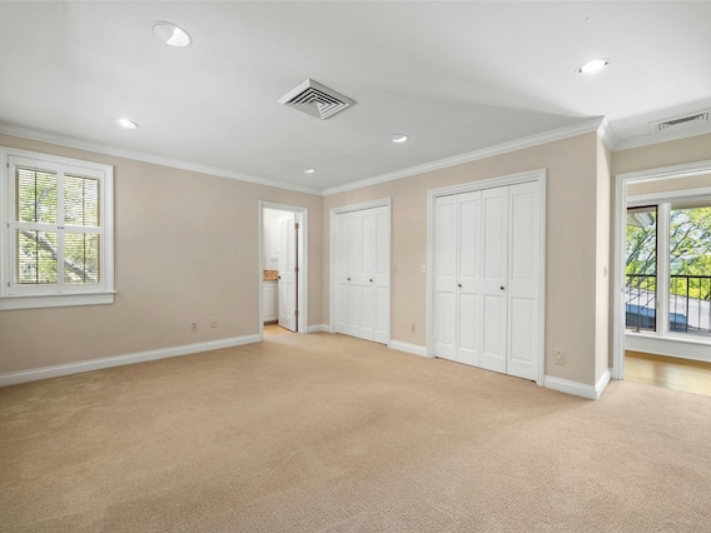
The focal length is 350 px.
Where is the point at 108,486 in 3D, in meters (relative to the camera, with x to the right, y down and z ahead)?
(-1.32, 1.18, 1.92)

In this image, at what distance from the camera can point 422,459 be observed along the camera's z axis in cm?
210

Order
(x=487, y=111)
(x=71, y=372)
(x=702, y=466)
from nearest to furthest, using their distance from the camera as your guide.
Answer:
1. (x=702, y=466)
2. (x=487, y=111)
3. (x=71, y=372)

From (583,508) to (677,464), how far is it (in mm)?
898

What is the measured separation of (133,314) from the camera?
4246 mm

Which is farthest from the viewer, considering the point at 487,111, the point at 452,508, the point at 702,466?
the point at 487,111

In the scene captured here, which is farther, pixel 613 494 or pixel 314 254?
pixel 314 254

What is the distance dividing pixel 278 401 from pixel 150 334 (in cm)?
228

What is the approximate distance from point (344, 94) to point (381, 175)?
248cm

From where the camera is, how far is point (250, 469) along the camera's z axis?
2044 millimetres

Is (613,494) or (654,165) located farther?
(654,165)

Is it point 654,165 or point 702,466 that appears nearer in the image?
point 702,466

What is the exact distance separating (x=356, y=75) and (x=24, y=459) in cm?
320

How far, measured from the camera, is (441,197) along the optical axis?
4.39 m

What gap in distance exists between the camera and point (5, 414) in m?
2.82

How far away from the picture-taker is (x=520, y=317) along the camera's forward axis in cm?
361

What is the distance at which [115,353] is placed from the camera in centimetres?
413

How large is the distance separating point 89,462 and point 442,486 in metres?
2.09

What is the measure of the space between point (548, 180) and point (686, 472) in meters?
2.51

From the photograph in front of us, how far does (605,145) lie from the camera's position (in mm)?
3295

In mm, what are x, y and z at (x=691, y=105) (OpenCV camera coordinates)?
(2702, -1292, 2658)

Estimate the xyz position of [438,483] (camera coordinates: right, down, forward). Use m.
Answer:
(0.46, 1.19, 1.88)

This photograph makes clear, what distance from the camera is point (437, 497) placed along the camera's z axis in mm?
1771
